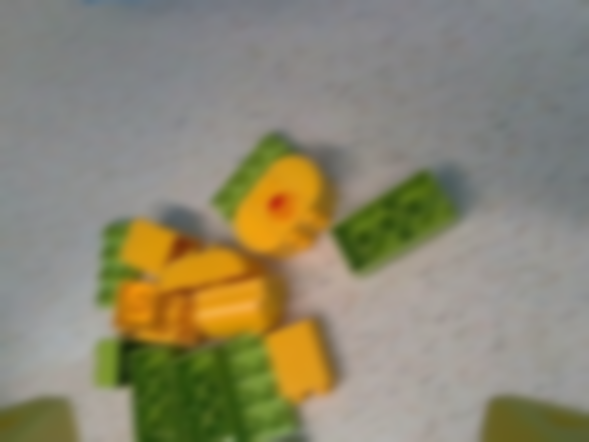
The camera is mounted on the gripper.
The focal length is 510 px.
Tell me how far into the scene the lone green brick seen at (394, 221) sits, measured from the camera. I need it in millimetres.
285
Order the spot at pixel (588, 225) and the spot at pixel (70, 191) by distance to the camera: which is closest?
spot at pixel (588, 225)
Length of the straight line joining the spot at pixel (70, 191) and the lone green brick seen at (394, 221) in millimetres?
276
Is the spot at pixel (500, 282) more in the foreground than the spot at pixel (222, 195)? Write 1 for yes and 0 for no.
1
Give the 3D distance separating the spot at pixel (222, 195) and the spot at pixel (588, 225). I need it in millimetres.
212
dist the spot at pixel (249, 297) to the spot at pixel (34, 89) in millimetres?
322
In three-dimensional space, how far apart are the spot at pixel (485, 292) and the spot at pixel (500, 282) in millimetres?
10
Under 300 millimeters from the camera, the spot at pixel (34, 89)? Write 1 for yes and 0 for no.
0
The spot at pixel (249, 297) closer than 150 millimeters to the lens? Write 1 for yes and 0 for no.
0
